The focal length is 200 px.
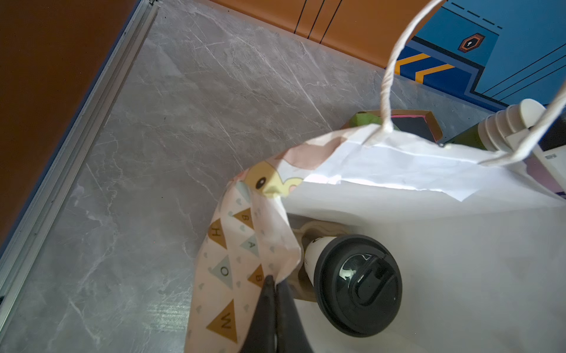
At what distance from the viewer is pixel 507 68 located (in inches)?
20.81

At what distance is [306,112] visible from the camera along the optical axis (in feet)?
1.374

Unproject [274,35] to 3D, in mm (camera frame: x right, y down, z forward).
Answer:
(-6, -303, 463)

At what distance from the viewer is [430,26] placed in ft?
1.524

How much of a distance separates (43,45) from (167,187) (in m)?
0.239

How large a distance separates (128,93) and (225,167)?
0.647 ft

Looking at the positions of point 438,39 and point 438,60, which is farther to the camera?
point 438,60

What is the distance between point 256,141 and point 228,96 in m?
0.099

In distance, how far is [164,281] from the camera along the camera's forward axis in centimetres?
26.5

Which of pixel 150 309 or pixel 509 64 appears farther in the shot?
pixel 509 64

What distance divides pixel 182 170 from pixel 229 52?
257 millimetres

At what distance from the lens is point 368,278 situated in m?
0.200

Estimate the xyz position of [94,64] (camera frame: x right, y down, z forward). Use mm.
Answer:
(-325, -183, 353)

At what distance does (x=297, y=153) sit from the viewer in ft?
0.286

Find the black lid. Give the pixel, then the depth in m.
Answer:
(358, 284), 0.198 m

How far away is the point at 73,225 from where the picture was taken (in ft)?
0.844

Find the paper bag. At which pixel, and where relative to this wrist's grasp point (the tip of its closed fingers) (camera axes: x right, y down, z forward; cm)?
[398, 171], offset (6.9, -5.2, 1.7)

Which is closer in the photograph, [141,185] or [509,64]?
[141,185]

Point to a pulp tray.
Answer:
(308, 228)

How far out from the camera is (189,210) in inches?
11.77
